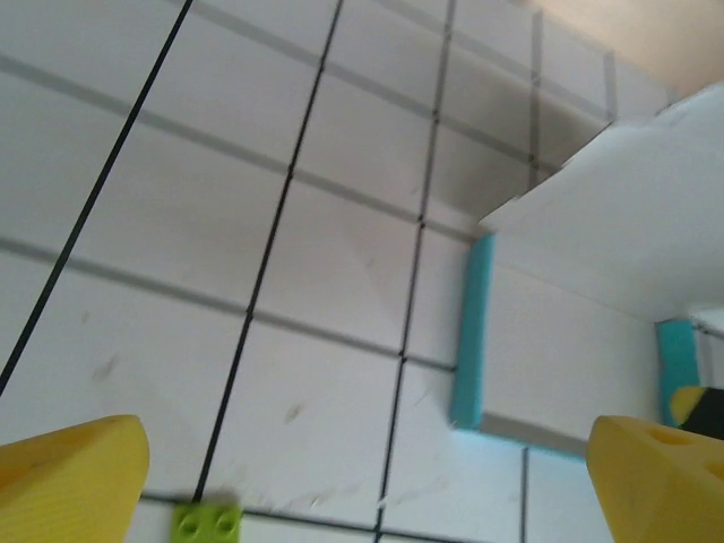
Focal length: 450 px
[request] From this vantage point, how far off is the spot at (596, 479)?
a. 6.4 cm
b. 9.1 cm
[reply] b
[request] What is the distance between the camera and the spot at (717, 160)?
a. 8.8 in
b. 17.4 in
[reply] a
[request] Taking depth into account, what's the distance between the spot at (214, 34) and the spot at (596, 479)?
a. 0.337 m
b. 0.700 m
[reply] a
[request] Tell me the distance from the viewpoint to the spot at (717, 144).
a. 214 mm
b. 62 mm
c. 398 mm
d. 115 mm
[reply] a
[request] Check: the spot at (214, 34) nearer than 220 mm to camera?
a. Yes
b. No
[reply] b
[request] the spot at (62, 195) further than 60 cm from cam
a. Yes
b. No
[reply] b
